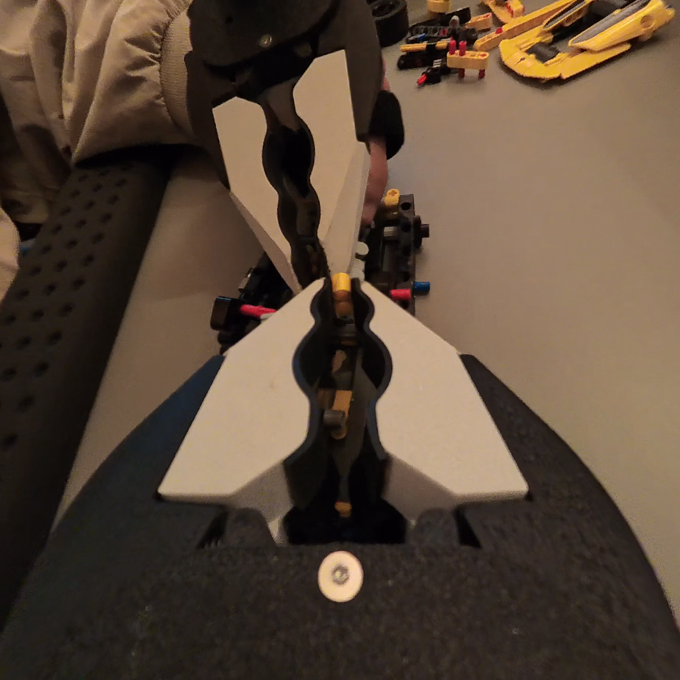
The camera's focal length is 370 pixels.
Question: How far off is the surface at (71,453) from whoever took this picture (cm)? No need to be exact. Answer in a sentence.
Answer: Relative to the camera, the surface at (71,453) sits at a depth of 21 centimetres.

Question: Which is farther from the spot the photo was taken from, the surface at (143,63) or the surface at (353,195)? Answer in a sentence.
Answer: In this photo, of the surface at (143,63) and the surface at (353,195), the more distant one is the surface at (143,63).

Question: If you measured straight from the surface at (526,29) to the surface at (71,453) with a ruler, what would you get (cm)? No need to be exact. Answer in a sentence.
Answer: The actual distance between the surface at (526,29) and the surface at (71,453) is close to 44 centimetres.

